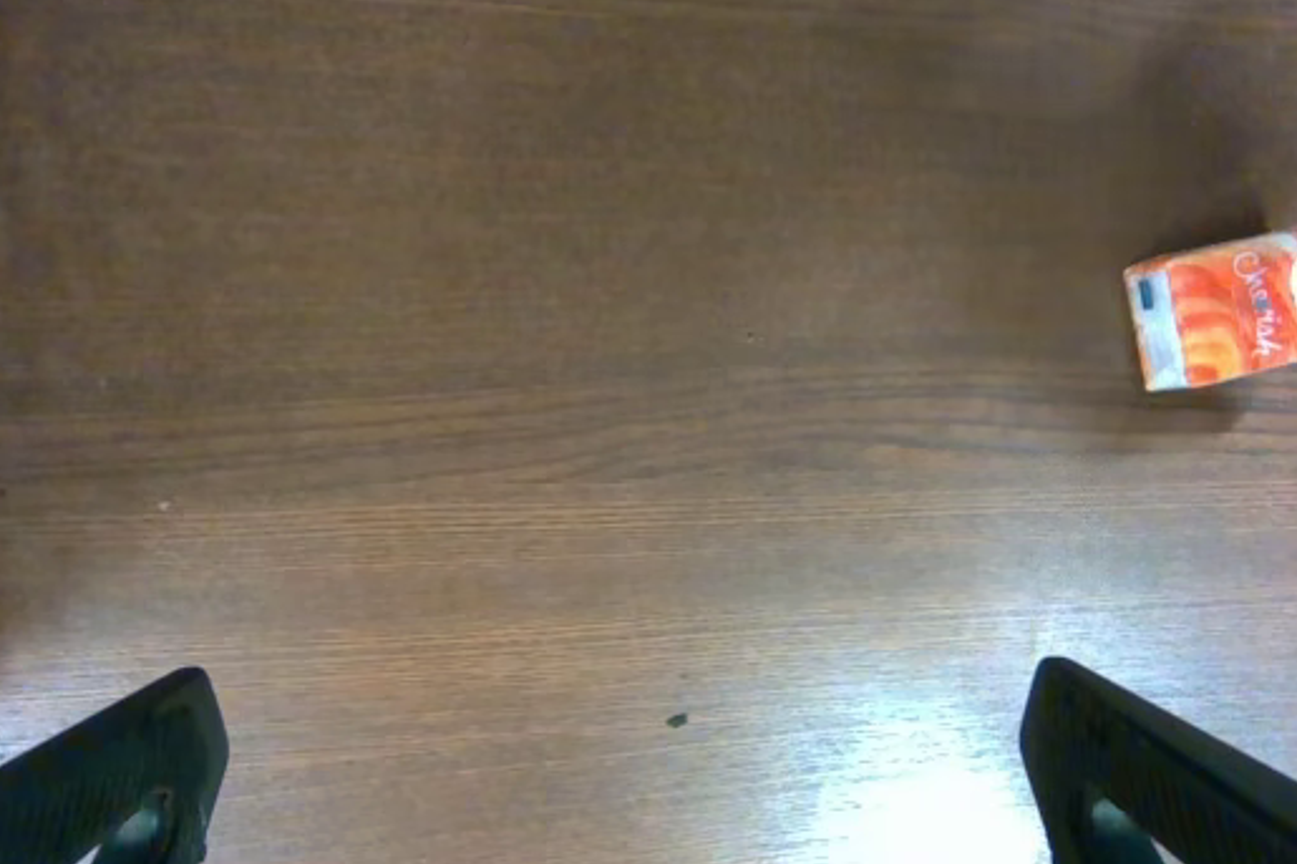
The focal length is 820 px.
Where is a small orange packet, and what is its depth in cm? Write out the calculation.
Pixel: (1235, 303)
Endpoints: (1222, 245), (1249, 371)
Span in the image = √((1249 - 1222)² + (371 - 245)²) = 129 px
True span ≈ 5.1 cm
Depth = focal length · true span / span in the image = 820 · 5.1 / 129 = 32.4 cm
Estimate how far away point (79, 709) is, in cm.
28.5
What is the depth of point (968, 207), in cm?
32.8
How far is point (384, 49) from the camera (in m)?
0.286
